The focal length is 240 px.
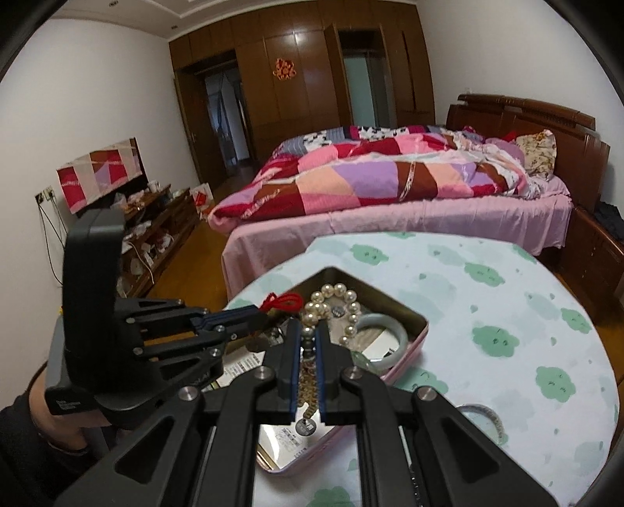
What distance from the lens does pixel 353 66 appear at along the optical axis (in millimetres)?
2769

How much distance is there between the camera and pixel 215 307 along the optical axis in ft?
4.11

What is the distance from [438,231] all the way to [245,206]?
766 millimetres

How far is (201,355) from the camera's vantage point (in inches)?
4.98

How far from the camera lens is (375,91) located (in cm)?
290.1

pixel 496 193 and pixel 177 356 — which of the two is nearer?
pixel 177 356

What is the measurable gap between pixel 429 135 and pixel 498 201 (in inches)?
23.74

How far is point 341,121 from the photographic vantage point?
9.114 feet

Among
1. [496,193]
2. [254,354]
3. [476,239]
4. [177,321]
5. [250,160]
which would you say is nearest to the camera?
[177,321]

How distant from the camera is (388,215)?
0.83m

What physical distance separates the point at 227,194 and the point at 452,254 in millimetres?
3188

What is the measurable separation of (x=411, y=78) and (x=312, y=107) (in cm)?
148.6

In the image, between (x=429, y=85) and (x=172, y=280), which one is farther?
(x=429, y=85)

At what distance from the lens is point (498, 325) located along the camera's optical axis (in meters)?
0.22

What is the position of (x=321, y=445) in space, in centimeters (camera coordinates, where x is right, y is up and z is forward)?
(1.2, -13.1, 13.8)

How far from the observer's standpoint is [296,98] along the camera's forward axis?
2.58 m

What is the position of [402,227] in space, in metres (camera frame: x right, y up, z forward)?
(0.365, 0.146, 0.830)
